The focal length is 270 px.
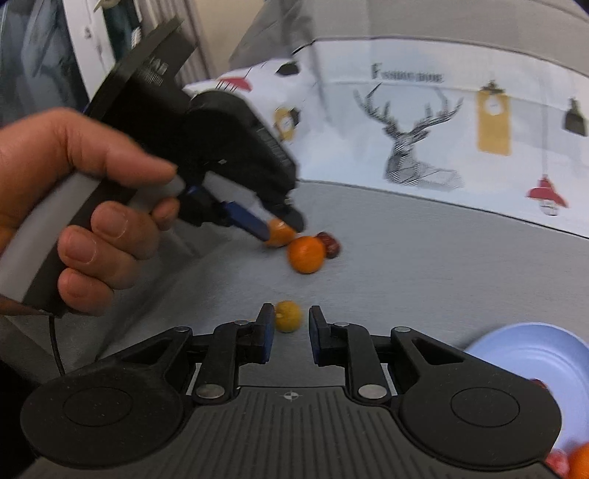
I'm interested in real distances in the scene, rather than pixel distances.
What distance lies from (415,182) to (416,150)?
7.1cm

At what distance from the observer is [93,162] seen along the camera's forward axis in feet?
0.316

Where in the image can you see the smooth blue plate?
(529, 357)

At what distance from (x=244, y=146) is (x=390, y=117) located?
1.256 ft

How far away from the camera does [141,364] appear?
2.59 inches

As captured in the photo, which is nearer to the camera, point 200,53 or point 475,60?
point 475,60

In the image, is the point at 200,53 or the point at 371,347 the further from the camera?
the point at 200,53

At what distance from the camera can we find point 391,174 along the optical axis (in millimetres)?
401

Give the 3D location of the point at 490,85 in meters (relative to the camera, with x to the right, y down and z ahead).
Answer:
(0.333, -0.271, 0.311)

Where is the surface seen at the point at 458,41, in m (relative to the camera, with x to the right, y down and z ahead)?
(0.285, -0.351, 0.307)

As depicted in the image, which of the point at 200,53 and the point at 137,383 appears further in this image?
the point at 200,53

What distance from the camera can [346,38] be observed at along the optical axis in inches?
15.62

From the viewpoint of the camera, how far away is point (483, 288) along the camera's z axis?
0.756 ft

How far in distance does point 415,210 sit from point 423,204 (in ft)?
0.062

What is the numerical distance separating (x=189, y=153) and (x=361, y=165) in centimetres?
34.1

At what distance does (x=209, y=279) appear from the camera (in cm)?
31.4

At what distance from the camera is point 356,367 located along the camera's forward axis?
0.069m

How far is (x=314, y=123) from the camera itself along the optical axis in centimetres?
48.9
